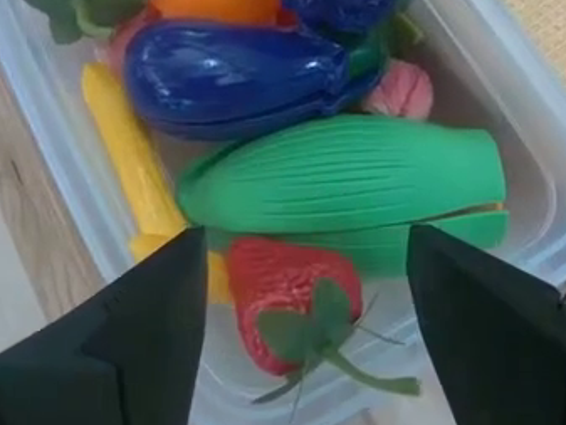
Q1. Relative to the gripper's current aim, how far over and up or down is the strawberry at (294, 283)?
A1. left 2mm, down 15mm

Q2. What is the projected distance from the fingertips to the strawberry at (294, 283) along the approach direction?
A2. 10mm

